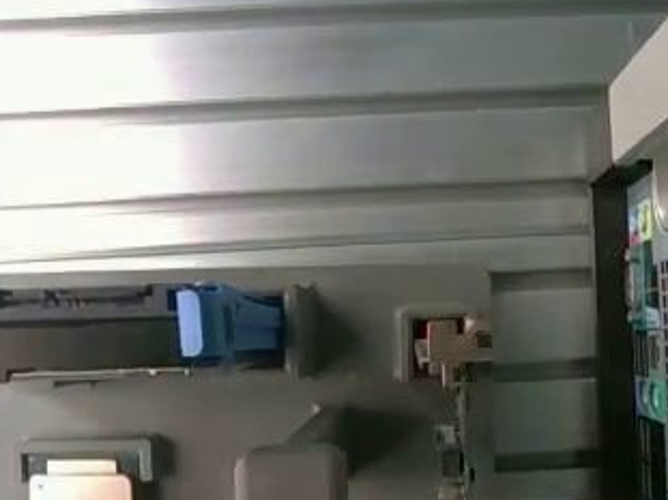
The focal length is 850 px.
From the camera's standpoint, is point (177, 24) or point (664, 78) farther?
point (177, 24)

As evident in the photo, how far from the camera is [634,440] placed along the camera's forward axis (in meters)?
0.337

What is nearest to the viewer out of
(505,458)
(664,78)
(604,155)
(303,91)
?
(664,78)

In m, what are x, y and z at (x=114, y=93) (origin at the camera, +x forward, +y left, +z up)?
(0.393, 0.094, 0.067)

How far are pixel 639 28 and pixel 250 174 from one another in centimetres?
18.2

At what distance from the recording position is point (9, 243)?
391 millimetres

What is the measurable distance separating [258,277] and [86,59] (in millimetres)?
123

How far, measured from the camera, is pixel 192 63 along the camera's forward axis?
15.37 inches

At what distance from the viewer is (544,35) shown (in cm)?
37.5

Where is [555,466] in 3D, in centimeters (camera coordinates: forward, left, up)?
(35.7, -9.7, -9.5)

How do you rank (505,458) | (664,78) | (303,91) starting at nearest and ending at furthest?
(664,78), (505,458), (303,91)

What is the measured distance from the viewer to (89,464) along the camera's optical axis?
1.169 feet

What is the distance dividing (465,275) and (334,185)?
7.0cm

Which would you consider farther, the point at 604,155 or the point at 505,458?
the point at 505,458

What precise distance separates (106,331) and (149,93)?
0.632 ft

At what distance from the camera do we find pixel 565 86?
37.2cm

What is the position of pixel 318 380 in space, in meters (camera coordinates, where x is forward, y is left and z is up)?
(0.365, 0.006, -0.057)

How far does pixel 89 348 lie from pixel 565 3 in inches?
10.30

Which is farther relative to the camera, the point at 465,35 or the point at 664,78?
the point at 465,35

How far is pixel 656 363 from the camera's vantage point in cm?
31.1

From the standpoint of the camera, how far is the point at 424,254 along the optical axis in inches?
14.63

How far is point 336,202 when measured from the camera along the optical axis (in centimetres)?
37.8

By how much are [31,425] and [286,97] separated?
17.9cm
